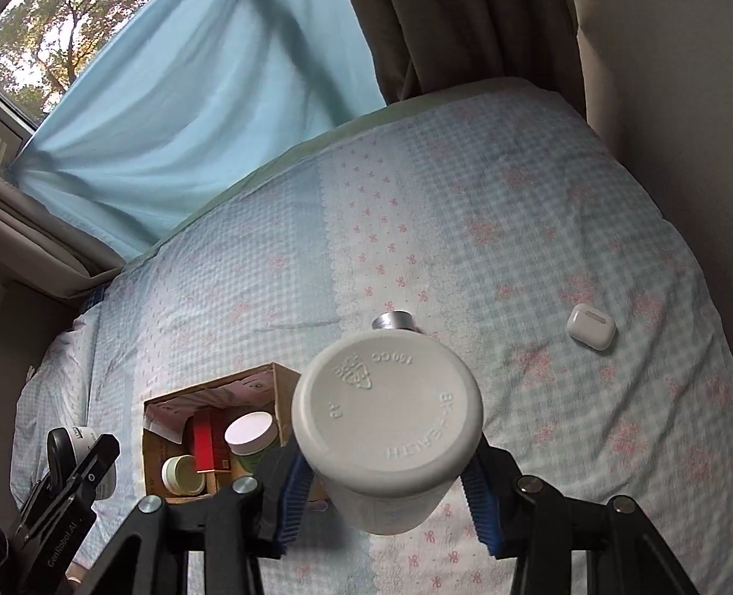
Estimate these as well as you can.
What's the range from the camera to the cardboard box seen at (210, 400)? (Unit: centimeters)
45.8 cm.
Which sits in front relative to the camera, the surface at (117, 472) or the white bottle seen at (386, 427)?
The white bottle seen at (386, 427).
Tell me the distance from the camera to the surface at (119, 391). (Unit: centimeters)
69.0 cm.
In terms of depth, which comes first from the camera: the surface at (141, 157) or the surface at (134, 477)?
The surface at (134, 477).
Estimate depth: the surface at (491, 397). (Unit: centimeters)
34.8 cm.
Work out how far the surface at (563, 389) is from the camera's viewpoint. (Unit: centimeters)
31.2 cm.
